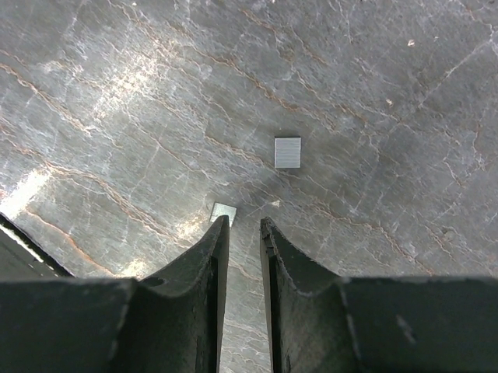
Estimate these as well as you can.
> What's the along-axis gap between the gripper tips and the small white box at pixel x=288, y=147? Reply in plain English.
Roughly 1.0 inches ahead of the tips.
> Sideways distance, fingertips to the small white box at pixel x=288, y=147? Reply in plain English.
Something like 0.9 inches right.
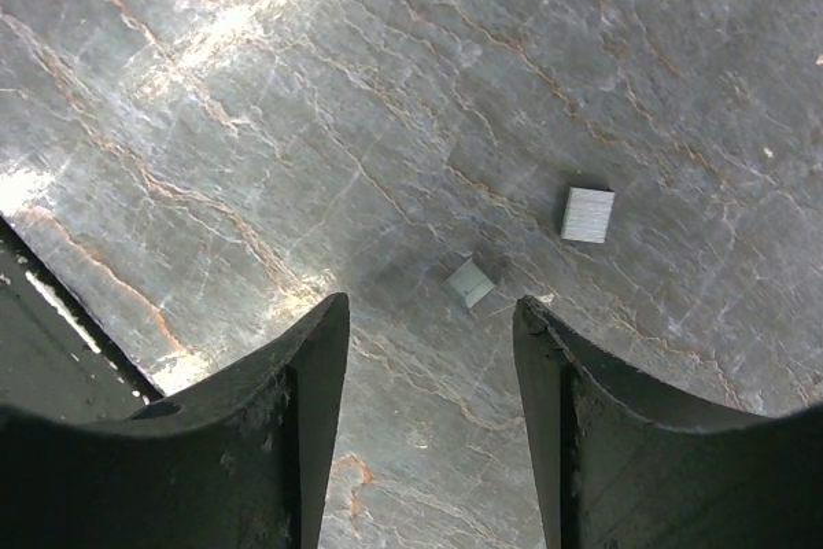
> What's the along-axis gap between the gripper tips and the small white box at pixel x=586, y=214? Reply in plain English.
Roughly 0.7 inches ahead of the tips.
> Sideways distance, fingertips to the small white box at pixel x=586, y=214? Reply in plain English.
Something like 1.7 inches right.
